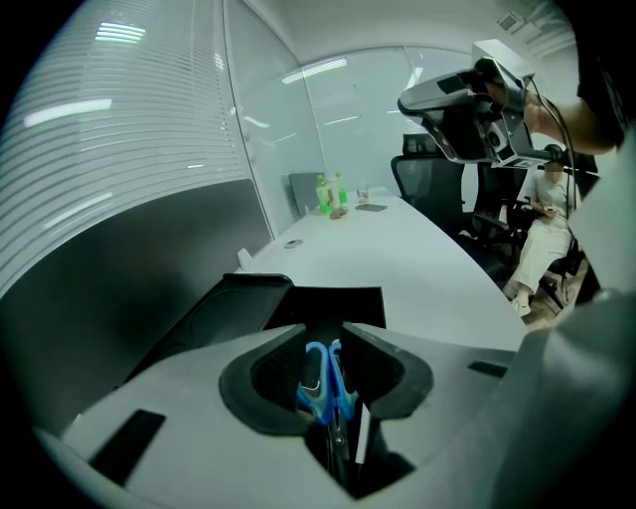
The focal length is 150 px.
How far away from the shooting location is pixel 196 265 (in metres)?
0.278

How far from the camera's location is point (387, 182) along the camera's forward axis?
1468mm

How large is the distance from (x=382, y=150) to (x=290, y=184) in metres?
1.221

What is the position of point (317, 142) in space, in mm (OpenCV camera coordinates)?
(-24, -1113, 1337)

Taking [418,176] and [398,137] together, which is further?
[398,137]

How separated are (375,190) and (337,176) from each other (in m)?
0.631

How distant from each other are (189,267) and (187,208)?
0.131 m

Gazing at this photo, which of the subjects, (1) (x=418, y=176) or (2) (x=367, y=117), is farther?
(2) (x=367, y=117)

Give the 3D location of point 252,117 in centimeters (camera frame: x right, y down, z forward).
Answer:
(-28.5, -56.9, 47.9)

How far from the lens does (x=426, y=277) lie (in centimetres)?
23.7

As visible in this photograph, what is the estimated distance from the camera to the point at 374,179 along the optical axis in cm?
149.5

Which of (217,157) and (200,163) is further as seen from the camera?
(217,157)

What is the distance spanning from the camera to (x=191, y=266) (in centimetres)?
26.6

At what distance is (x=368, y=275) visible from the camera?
28.5 centimetres

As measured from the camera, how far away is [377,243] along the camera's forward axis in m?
0.396

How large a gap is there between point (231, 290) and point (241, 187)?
1.167 feet

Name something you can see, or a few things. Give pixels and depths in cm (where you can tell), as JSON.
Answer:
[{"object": "seated person", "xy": [552, 220]}, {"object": "box", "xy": [249, 299], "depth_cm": 18.2}]

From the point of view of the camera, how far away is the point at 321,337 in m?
0.187
